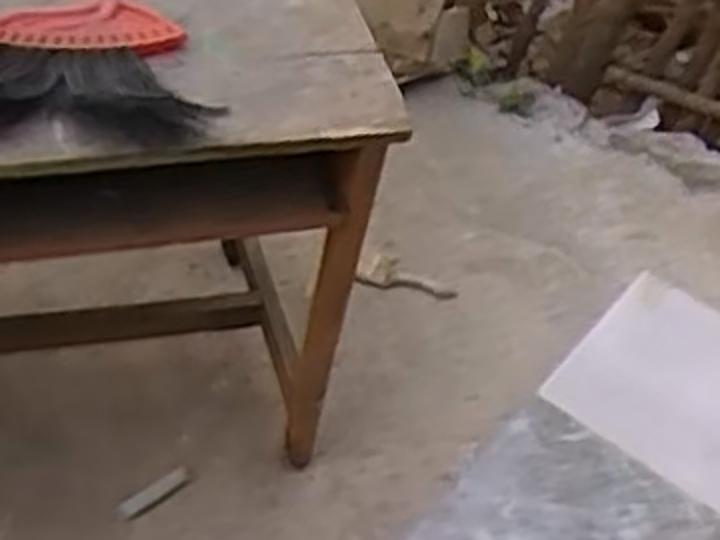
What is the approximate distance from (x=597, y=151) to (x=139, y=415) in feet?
3.64

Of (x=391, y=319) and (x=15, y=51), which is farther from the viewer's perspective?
(x=391, y=319)

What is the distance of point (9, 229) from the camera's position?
115.6 centimetres

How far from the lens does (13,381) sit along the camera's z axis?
169.5cm

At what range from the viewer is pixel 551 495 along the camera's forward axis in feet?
5.54

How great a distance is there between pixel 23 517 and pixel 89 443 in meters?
0.18

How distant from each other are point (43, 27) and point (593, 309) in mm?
1167

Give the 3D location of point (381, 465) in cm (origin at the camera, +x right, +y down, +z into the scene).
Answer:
(3.3, 30.5, 174.1)

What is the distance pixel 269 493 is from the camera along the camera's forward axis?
1.71 m

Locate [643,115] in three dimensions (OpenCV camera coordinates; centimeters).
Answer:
(63.3, -34.5, 261.3)

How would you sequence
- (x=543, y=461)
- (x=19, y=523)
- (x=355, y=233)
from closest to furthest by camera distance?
(x=355, y=233) → (x=19, y=523) → (x=543, y=461)

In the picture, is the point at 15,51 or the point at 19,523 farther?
the point at 19,523

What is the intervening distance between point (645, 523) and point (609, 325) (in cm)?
39.6

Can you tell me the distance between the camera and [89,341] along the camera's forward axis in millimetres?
1738

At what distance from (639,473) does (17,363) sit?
982 millimetres

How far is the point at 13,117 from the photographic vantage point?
3.669ft

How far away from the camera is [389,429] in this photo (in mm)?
1808

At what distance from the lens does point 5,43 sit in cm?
121.8

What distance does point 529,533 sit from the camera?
1646 mm

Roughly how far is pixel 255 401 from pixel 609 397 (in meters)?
0.58

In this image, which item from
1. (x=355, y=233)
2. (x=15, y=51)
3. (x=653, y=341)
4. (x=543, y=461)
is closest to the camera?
(x=15, y=51)

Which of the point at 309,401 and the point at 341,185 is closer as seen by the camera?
the point at 341,185

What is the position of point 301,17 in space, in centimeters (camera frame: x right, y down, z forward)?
(-7.1, -29.5, 133.8)
